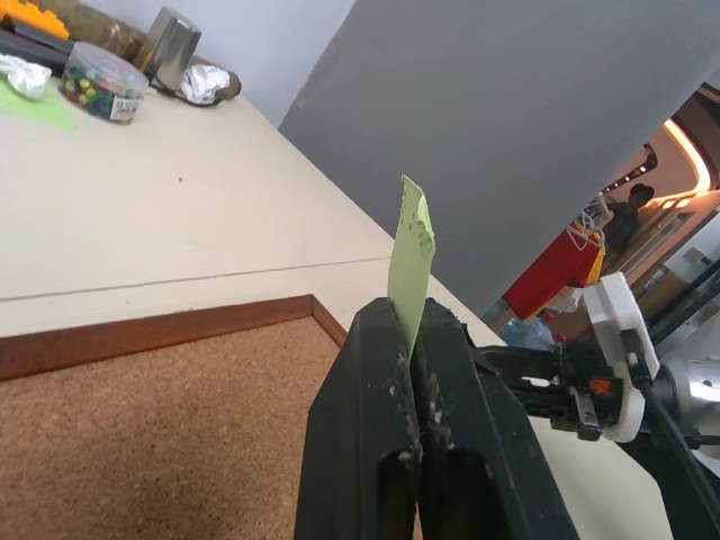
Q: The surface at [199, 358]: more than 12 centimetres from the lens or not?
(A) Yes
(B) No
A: (A) Yes
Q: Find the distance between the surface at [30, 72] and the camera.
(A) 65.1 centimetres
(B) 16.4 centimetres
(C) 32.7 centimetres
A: (C) 32.7 centimetres
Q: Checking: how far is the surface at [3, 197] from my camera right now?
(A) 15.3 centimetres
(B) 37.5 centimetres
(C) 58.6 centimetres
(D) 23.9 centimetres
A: (D) 23.9 centimetres
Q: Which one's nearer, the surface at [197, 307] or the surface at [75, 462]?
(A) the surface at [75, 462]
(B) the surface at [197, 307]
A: (A) the surface at [75, 462]
